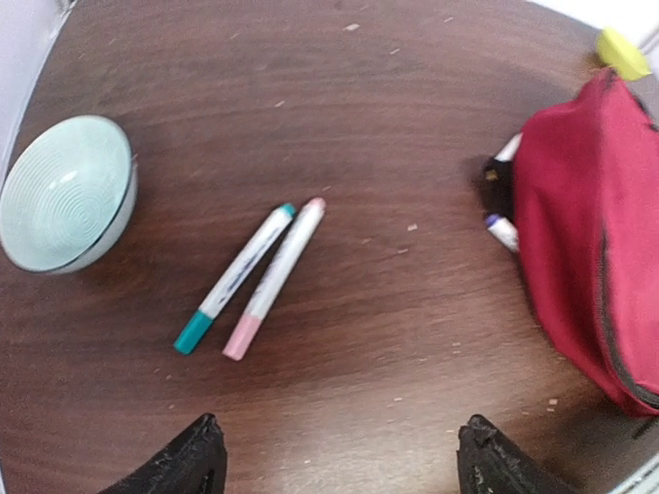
### Report the depth value at the spot at pixel (x=192, y=135).
10.1 in

### Is the spot at pixel (x=214, y=437) nearer the camera than the spot at pixel (x=139, y=49), or is it the reverse?
the spot at pixel (x=214, y=437)

### If you measured from the camera, how much farther would the spot at pixel (x=562, y=121) be than the spot at pixel (x=629, y=285)?
2.0 in

### The spot at pixel (x=214, y=437) from the spot at pixel (x=562, y=121), distance?
11.9 in

